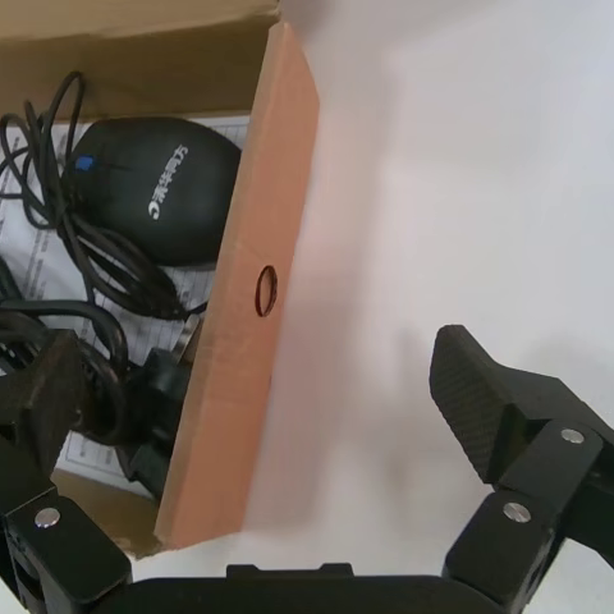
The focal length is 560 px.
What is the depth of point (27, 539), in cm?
7.7
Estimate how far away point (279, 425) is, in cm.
21.3
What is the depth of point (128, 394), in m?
0.20
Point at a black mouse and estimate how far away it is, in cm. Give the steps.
Location: (152, 165)
Opposite edges: (135, 243), (164, 118)
Size in pixels = sqrt((164 - 135)^2 + (243 - 118)^2) = 128 px
Physical size ≈ 5.3 cm
Distance = focal length * physical size / size in pixels = 560 * 5.3 / 128 = 23.2 cm
